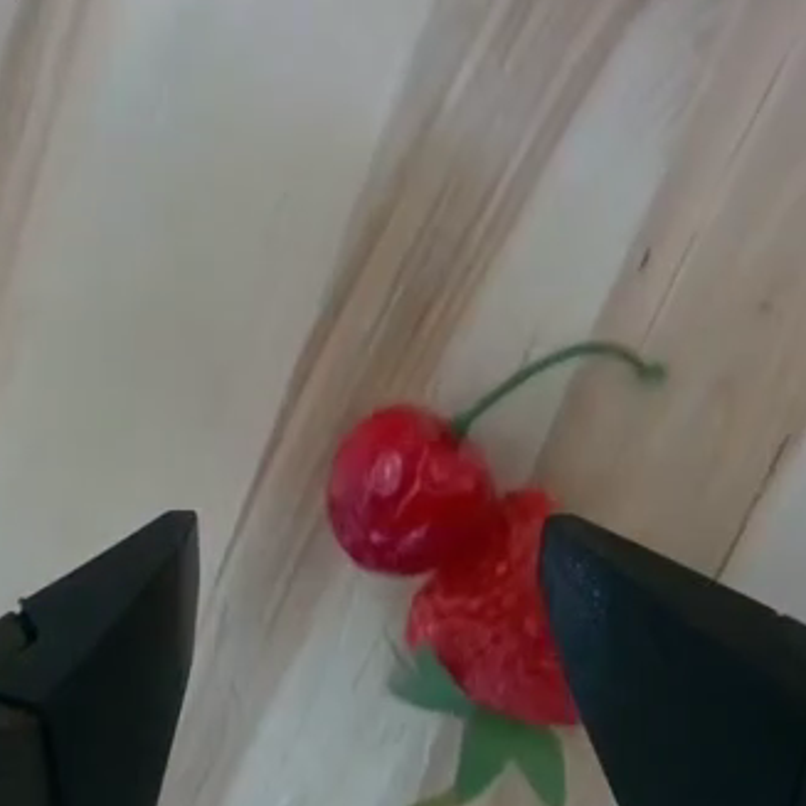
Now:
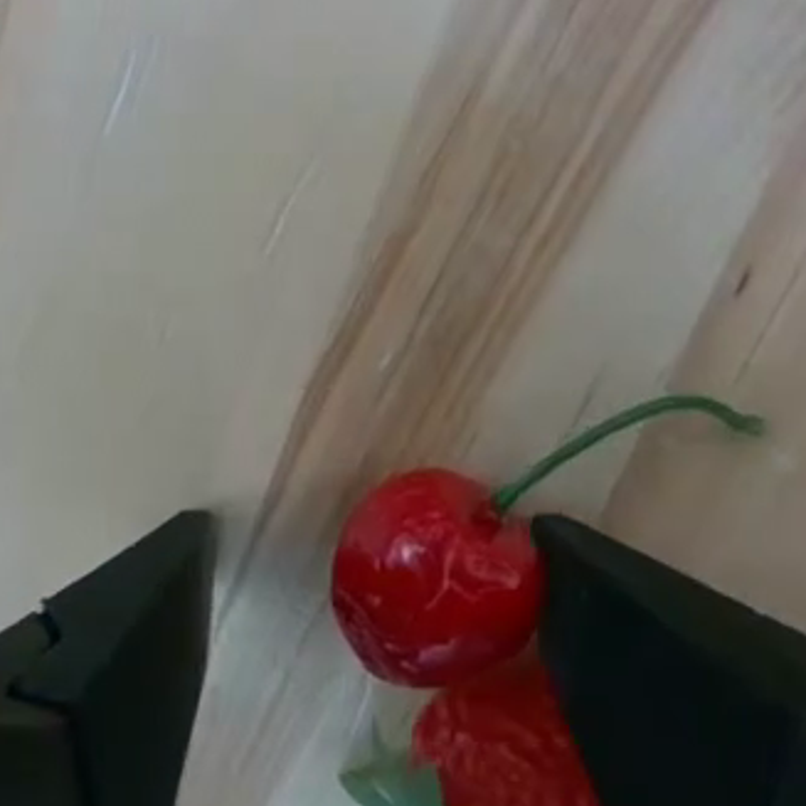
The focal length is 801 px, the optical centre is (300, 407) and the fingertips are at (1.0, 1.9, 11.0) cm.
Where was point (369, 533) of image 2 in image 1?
[356, 449]
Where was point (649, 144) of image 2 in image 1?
[570, 151]
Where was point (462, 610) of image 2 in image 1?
[429, 501]
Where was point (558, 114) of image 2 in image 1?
[498, 130]
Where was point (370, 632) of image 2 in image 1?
[358, 533]
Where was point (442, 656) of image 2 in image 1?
[415, 541]
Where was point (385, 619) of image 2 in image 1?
[369, 521]
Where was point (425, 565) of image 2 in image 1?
[400, 468]
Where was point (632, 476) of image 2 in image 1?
[564, 412]
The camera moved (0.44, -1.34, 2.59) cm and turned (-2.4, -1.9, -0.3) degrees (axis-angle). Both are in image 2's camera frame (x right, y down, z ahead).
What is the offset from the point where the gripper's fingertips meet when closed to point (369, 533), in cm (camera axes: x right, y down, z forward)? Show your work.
Match in image 1: (356, 449)
Lens distortion: small
Corrected for the turn = (356, 449) rotated by (2.4, 1.9, 0.3) degrees = (383, 416)
Parallax in y = 416 − 533 = -117 px
Pixels from centre = 416 − 407 = 9 px
Depth = (focal length × move down − pixels from centre × move ahead) / parallax = (801 × (-1.34) − 9 × 2.59) / (-117) = (-1073.34 − 23.31) / (-117) = -1096.65 / (-117) = 9.4 cm
Right of the camera = (x − centre x) × depth / focal length = (369 − 300) × 9.4 / 801 = 0.8 cm
Down from the camera = (y − centre y) × depth / focal length = (533 − 407) × 9.4 / 801 = 1.5 cm
Offset = (right, down, depth) − fingertips = (0.8, 1.5, 9.4) − (1.0, 1.9, 11.0) = (-0.2, -0.4, -1.6) cm
If I closed now, would that point be between the fingertips? yes
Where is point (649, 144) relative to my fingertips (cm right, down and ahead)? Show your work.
Match in image 1: (570, 151)
Lens distortion: small
Corrected for the turn = (570, 151) rotated by (2.4, 1.9, 0.3) degrees = (606, 112)
Parallax in x = 606 − 649 = -43 px
Pixels from centre = 606 − 300 = 306 px
Depth = (focal length × move right − pixels from centre × move ahead) / parallax = (801 × 0.44 − 306 × 2.59) / (-43) = (352.44 − 792.54) / (-43) = -440.1 / (-43) = 10.2 cm
Right of the camera = (x − centre x) × depth / focal length = (649 − 300) × 10.2 / 801 = 4.4 cm
Down from the camera = (y − centre y) × depth / focal length = (144 − 407) × 10.2 / 801 = -3.3 cm
Offset = (right, down, depth) − fingertips = (4.4, -3.3, 10.2) − (1.0, 1.9, 11.0) = (3.4, -5.2, -0.8) cm
If I closed now, would that point be between the fingertips? no
